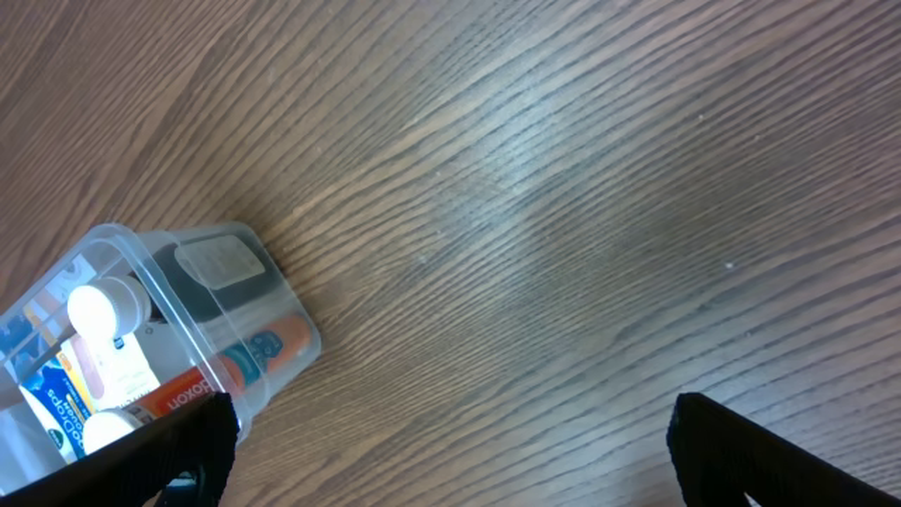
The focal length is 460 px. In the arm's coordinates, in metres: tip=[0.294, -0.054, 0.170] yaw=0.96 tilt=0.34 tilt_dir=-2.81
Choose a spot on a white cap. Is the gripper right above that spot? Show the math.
White cap: pixel (110, 309)
Spot straight below the gripper: (533, 244)
Error right in the picture: about -0.184 m
Error up in the picture: about -0.020 m
Picture right, in the arm's axes = (cos(yaw), sin(yaw)) = (cos(0.96), sin(0.96)) = (0.574, 0.819)
Picture up, in the arm's axes = (-sin(yaw), cos(yaw)) = (-0.819, 0.574)
Move = error right * picture right + error up * picture up = -0.184 * (0.574, 0.819) + (-0.020) * (-0.819, 0.574) = (-0.089, -0.162) m
Goal = tip + move = (0.294, -0.054) + (-0.089, -0.162) = (0.205, -0.216) m
Distance to move = sqrt((-0.089)^2 + (-0.162)^2) = 0.185 m
Lined up (within 0.02 m)? 0.185 >= 0.02, so no
